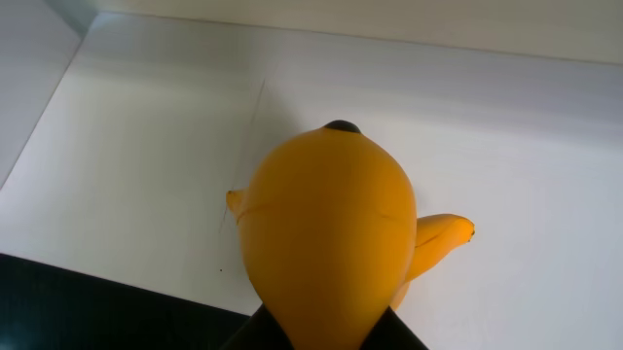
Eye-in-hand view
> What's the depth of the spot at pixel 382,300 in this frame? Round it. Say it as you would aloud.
Seven centimetres
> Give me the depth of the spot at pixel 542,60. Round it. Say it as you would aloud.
Twenty-one centimetres
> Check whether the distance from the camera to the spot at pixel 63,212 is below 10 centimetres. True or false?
False
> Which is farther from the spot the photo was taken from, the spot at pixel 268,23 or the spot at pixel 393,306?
The spot at pixel 268,23
